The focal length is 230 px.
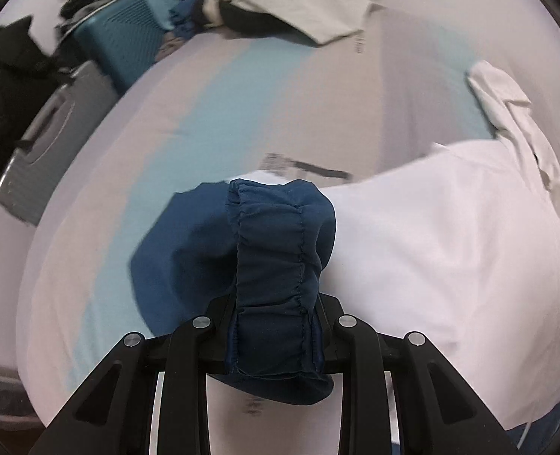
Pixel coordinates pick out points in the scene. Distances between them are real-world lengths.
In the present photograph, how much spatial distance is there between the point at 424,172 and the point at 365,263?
11.3 cm

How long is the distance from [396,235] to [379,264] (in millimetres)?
32

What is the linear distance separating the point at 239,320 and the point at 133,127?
402 millimetres

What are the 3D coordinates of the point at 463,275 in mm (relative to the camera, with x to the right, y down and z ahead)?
(160, 42, 152)

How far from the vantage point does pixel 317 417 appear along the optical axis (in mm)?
141

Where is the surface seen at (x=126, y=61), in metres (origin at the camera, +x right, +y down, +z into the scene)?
(-0.412, -0.450, 0.397)

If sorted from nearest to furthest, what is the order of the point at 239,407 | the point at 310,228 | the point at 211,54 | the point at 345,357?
1. the point at 345,357
2. the point at 310,228
3. the point at 239,407
4. the point at 211,54

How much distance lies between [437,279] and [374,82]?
30.4cm

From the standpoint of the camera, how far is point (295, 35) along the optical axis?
376 mm

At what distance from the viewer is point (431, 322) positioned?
0.419 ft

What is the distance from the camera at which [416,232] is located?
0.546 feet

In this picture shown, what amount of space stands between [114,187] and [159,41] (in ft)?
1.809

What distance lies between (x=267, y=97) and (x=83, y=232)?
13.25 inches

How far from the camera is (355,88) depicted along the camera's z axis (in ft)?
0.945

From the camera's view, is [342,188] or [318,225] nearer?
[318,225]

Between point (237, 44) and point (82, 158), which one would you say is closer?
point (82, 158)

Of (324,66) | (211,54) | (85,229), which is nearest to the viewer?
(85,229)

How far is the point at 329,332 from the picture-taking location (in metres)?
0.075

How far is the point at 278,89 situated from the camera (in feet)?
0.993

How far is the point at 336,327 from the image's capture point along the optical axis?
2.93 inches

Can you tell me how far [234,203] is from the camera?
0.348 ft

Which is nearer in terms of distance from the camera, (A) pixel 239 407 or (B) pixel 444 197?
(A) pixel 239 407

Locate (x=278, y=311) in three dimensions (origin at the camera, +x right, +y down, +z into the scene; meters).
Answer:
(-0.001, 0.032, 0.085)
